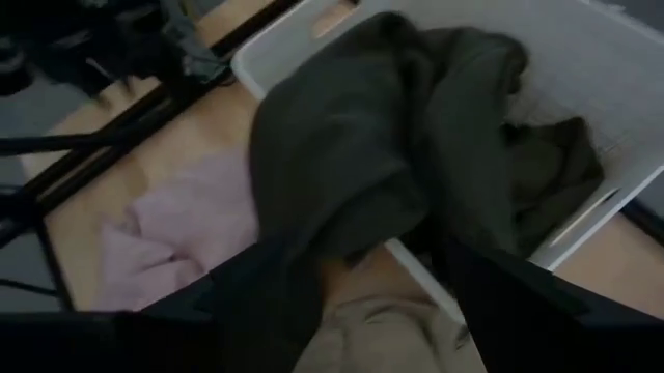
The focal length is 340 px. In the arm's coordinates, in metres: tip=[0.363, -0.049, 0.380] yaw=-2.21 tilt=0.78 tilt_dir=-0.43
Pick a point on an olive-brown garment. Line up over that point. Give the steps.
Olive-brown garment: at (342, 177)
Going straight down, the gripper lands at: (400, 307)
Offset right in the picture ≈ -0.030 m
Offset up in the picture ≈ 0.080 m
Picture right, in the arm's axes = (cos(yaw), sin(yaw)) = (cos(-2.21), sin(-2.21)) = (-0.597, -0.803)
Picture up, in the arm's axes = (-sin(yaw), cos(yaw)) = (0.803, -0.597)
Move = offset right × picture right + offset up × picture up = -0.030 × (-0.597, -0.803) + 0.080 × (0.803, -0.597) = (0.082, -0.024) m
New position = tip + move = (0.363, -0.049) + (0.082, -0.024) = (0.445, -0.073) m
Length of the move = √(0.082² + (-0.024)²) = 0.085 m
Lined up to begin with (within 0.02 m)? 0.085 ≥ 0.02, so no
